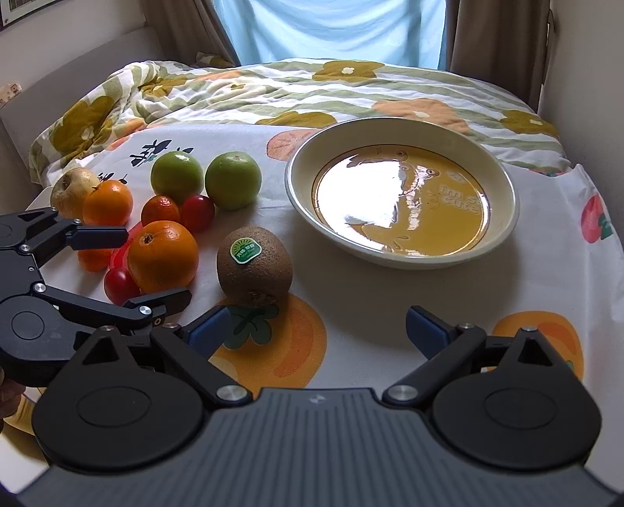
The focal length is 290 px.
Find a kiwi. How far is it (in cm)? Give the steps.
Pixel: (254, 280)
Endpoints: (217, 272), (290, 260)
Apparent size = √((290 - 217)² + (272 - 260)²) = 74 px
Physical size ≈ 4.8 cm
Distance from the camera = focal length · physical size / apparent size = 290 · 4.8 / 74 = 18.8 cm
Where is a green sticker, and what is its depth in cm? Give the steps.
Pixel: (243, 249)
Endpoints: (232, 257), (256, 242)
Apparent size = √((256 - 232)² + (257 - 242)²) = 28 px
Physical size ≈ 1.8 cm
Distance from the camera = focal length · physical size / apparent size = 290 · 1.8 / 28 = 18.6 cm
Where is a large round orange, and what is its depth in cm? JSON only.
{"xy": [163, 256], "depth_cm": 18.3}
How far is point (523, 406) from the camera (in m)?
0.043
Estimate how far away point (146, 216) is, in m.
0.233
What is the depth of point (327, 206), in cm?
24.4
